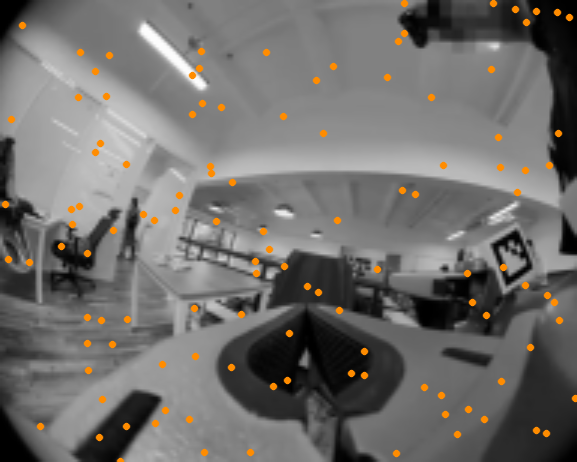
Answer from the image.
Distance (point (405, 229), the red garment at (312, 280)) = 7.9 meters
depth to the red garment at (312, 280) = 0.7 meters
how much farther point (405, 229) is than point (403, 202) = 1.6 meters
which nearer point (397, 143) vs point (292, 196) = Point (397, 143)
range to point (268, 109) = 2.8 meters
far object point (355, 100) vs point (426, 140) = Point (355, 100)
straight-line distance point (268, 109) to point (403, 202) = 5.3 meters
